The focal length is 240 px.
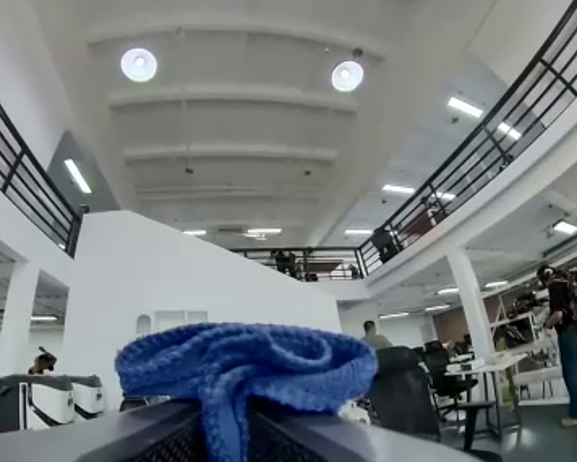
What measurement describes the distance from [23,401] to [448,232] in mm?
5413

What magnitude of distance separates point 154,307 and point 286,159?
4.657m

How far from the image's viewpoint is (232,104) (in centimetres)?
471.0

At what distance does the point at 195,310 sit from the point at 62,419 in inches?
75.37

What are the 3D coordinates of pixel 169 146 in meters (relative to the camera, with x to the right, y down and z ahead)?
(-2.603, -2.011, 5.119)

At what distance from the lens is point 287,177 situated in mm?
6597

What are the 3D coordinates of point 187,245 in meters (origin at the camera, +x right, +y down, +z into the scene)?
(-1.449, 0.182, 3.328)

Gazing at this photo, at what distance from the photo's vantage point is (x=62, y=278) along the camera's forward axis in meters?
2.394

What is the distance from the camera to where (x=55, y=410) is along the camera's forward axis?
1.029 meters

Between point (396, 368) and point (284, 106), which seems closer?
point (396, 368)

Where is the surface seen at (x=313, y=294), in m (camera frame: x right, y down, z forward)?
(0.384, 0.909, 3.532)

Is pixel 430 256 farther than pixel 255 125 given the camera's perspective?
No

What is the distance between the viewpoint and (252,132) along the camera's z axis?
532.8 centimetres

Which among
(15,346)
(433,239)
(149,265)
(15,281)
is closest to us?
(15,346)

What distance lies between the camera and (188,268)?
122.70 inches

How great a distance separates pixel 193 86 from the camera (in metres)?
4.195

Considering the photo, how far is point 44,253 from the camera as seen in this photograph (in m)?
2.100

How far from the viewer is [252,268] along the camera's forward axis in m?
3.428

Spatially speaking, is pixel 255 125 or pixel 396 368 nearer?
pixel 396 368

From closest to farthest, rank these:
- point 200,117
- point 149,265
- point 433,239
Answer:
point 149,265 → point 433,239 → point 200,117

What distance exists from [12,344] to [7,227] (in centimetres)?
127.3

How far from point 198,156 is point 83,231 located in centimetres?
318.6

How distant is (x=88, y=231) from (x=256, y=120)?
393.4 cm
